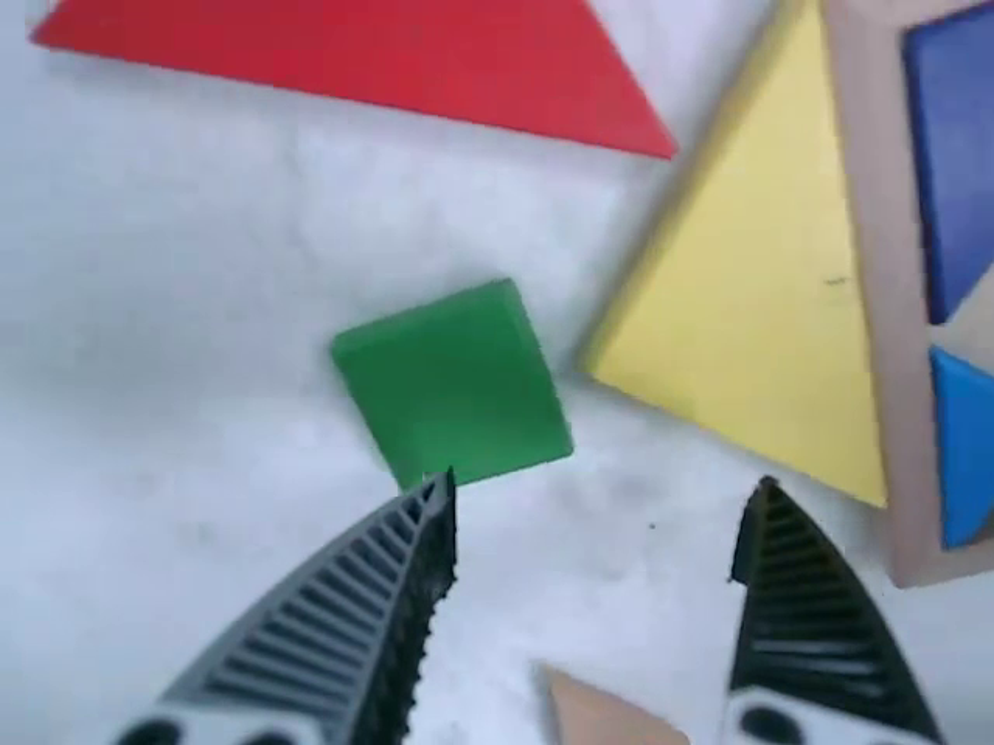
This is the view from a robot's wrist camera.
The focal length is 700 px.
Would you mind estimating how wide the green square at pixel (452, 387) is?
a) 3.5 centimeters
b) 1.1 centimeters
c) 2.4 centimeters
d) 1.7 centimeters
a)
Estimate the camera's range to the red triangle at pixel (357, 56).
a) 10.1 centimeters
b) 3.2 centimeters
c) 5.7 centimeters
a)
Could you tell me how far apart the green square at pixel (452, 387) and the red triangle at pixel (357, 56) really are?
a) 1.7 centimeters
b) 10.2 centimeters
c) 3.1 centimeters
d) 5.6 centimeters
d)
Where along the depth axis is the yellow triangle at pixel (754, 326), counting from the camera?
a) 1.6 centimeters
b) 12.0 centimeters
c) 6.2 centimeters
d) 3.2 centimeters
b)
